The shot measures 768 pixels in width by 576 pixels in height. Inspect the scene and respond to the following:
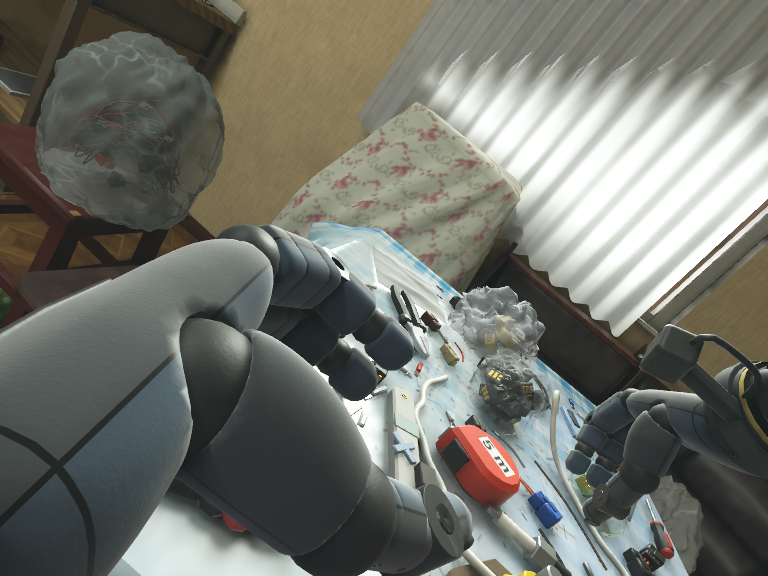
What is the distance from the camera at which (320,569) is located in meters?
0.08

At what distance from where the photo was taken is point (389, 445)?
0.36 metres

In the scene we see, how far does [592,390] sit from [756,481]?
1.481 feet

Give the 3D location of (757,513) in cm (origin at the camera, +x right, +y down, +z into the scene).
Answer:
(97.8, 59.1, 115.6)

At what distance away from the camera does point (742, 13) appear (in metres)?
1.21

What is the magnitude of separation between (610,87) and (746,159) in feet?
1.38

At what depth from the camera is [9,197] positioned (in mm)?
1423

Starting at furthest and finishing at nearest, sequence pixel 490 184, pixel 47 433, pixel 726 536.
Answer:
pixel 726 536
pixel 490 184
pixel 47 433

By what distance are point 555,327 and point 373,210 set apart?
2.315ft

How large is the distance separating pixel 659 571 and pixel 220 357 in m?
0.63

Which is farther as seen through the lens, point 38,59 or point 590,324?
point 38,59

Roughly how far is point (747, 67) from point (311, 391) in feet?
5.35

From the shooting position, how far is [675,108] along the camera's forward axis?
4.140 ft

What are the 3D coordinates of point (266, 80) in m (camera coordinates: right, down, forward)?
(-0.456, -0.806, 1.715)

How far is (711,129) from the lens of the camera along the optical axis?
1270mm

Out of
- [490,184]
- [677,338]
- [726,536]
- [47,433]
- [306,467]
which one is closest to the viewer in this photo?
[47,433]

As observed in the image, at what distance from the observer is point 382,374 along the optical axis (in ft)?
1.39

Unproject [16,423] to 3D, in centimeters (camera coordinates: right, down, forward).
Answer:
(-3.7, 1.4, 4.5)

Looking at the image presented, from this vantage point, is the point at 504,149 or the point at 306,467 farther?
the point at 504,149

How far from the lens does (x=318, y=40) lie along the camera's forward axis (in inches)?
64.02

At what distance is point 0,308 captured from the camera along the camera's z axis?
1.02 metres

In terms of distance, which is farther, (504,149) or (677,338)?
(504,149)

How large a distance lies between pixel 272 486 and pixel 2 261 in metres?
1.54
